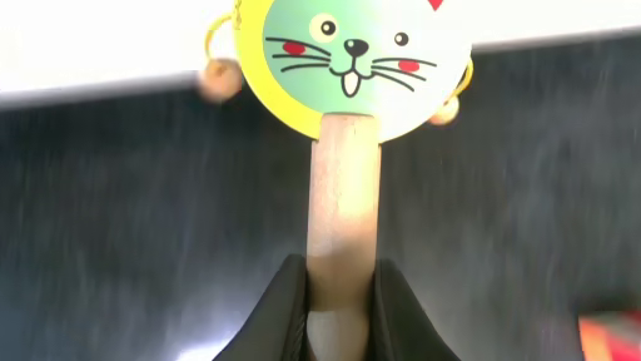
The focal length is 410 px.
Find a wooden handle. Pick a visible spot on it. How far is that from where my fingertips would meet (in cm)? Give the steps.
Where the fingertips would meet: pixel (340, 265), depth ~ 9.9 cm
Wooden handle: pixel (346, 149), depth ~ 8.3 cm
Forward = object depth - fingertip depth = 8.3 - 9.9 = -1.6 cm
Right of the fingertips ~ 0.1 cm
Down from the fingertips ~ -2.8 cm
Total distance = sqrt(forward**2 + right**2 + down**2) = sqrt((-1.6)**2 + 0.1**2 + (-2.8)**2) = 3.2 cm
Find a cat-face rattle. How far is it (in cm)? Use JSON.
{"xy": [351, 48], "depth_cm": 8.3}
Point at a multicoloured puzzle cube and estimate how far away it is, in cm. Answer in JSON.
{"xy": [624, 336], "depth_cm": 25.1}
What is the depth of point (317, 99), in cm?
8.5
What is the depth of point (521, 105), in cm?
30.7
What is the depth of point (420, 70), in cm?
8.4
